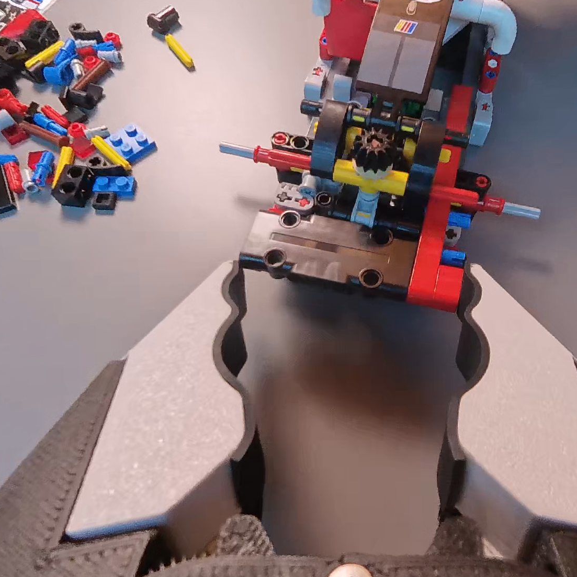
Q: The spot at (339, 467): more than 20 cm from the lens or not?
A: no
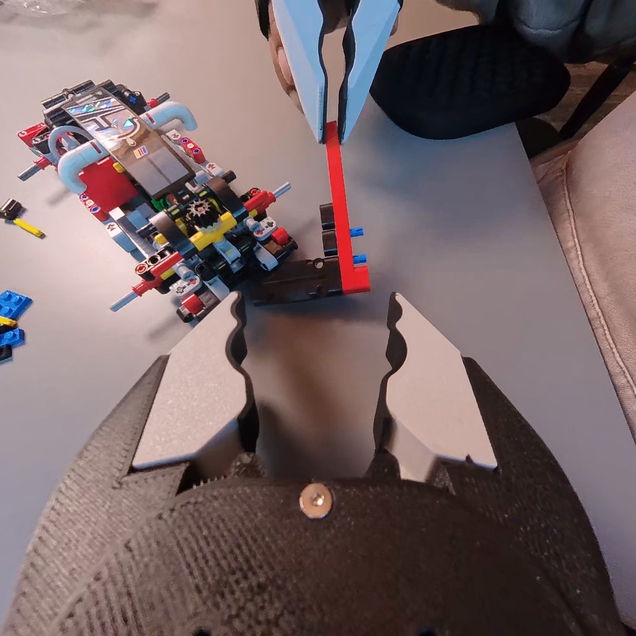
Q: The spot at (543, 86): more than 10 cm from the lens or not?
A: yes
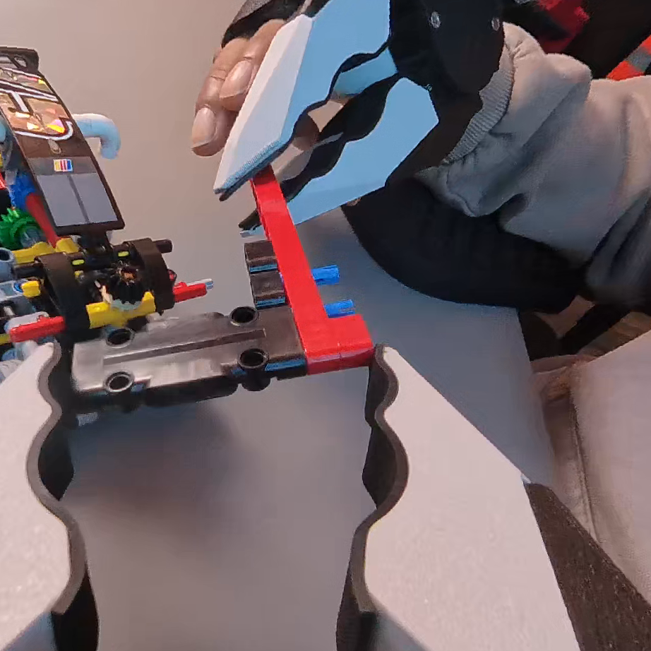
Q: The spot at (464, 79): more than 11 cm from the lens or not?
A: yes
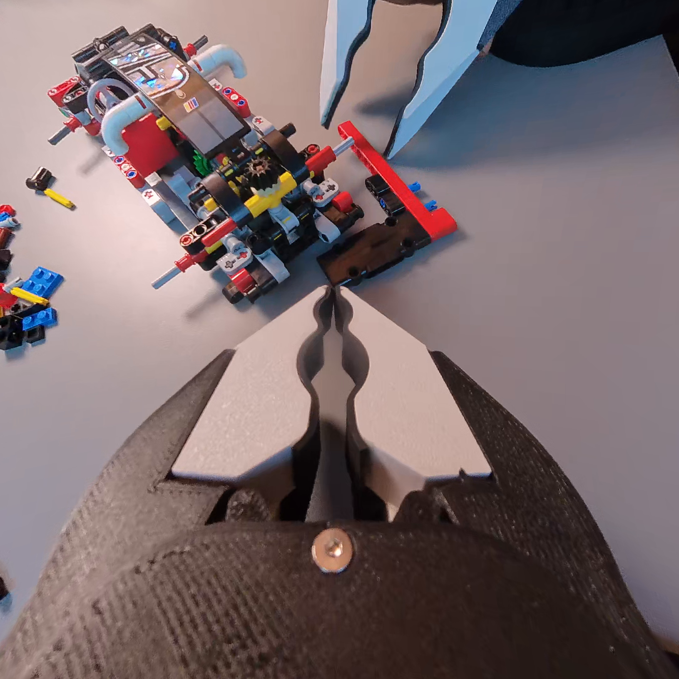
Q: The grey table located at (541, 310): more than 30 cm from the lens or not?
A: no
